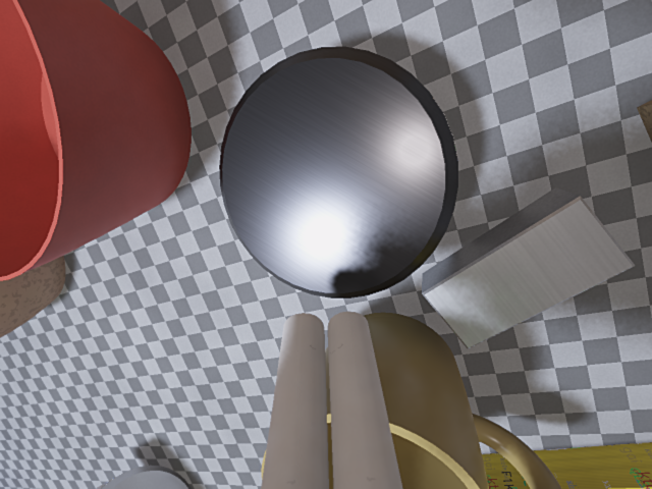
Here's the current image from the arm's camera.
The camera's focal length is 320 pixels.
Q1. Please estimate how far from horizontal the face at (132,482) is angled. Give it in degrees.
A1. 90

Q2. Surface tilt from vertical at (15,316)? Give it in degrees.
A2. 8

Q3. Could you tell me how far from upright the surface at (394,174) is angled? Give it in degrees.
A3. 90

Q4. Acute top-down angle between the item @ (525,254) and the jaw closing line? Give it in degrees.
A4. 40

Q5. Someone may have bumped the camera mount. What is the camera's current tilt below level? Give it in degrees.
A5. 66

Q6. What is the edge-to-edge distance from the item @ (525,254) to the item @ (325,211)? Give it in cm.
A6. 1.1

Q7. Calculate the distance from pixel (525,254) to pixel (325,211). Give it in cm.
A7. 6.8

